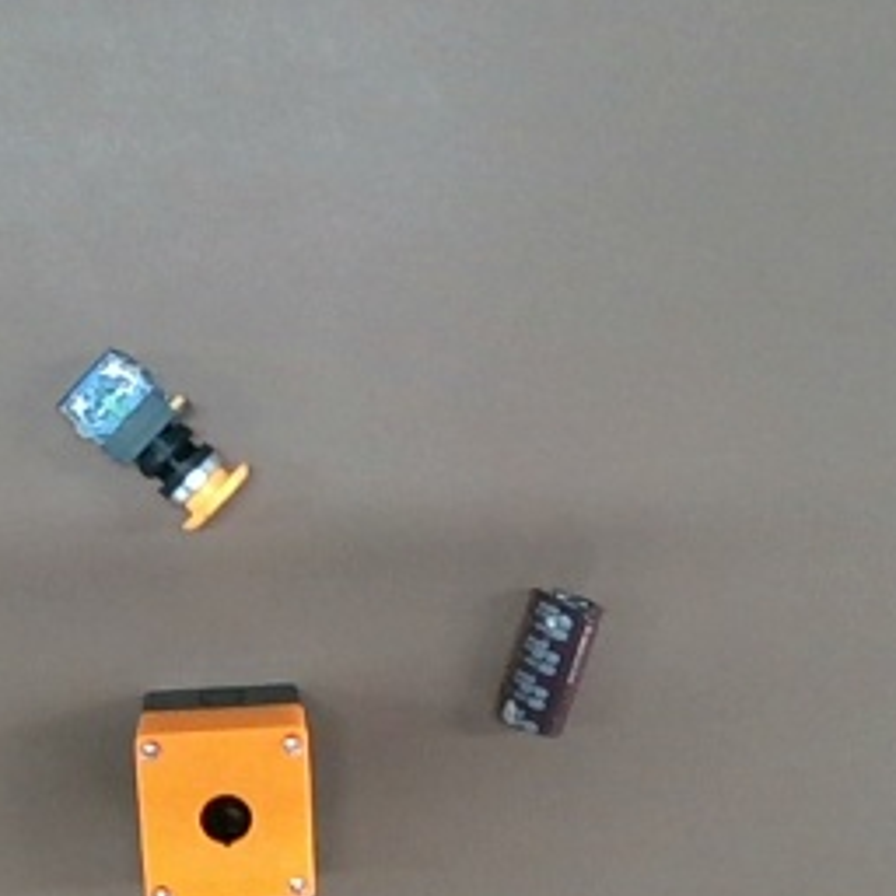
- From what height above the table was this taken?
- It's 59.3 centimeters up.
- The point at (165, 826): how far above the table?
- It's 6.2 centimeters up.
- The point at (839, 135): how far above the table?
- Its height is 0.0 centimeters.
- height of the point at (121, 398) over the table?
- Its height is 2.4 centimeters.
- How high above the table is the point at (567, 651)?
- It's 2.5 centimeters up.
